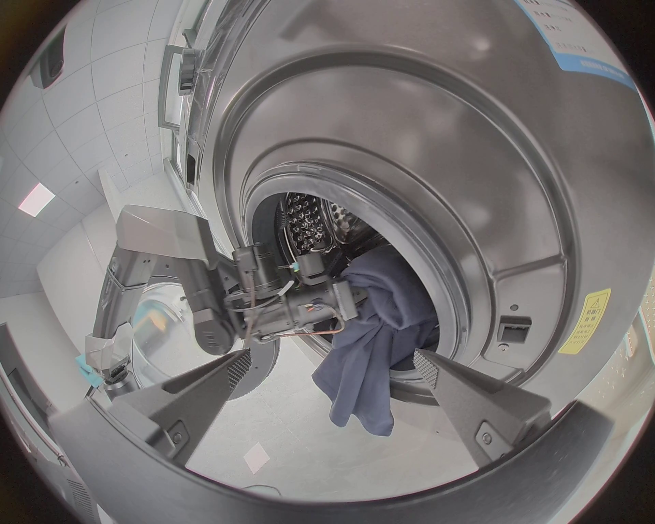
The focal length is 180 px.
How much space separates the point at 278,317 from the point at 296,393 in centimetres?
59.4

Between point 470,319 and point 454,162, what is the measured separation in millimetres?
101

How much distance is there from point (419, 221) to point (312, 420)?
26.78 inches

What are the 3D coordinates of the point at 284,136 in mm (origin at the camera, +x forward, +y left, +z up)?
(111, 32, 92)

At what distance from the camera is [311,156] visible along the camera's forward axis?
0.358 ft

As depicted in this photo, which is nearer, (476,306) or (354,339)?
(476,306)

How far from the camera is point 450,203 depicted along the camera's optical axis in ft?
0.24

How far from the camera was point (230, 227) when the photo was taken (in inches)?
11.75

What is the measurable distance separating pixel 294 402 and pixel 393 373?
547 mm

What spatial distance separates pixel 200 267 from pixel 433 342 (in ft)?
1.04

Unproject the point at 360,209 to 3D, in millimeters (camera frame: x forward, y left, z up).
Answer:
(108, -20, 33)

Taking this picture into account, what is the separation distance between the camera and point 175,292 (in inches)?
11.20

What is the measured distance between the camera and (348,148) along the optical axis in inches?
3.57

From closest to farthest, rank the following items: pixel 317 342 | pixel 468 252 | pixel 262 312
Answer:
pixel 468 252 → pixel 262 312 → pixel 317 342

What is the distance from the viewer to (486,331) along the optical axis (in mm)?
93

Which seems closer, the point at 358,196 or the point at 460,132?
the point at 460,132

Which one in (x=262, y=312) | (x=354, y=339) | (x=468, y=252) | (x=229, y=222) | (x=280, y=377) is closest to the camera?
(x=468, y=252)

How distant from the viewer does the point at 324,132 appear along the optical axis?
9.2 cm

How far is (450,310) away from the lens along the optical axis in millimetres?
105

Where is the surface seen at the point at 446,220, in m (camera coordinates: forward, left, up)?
(0.080, -0.061, 0.021)

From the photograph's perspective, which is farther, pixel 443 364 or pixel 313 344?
pixel 313 344

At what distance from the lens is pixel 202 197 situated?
12.16 inches
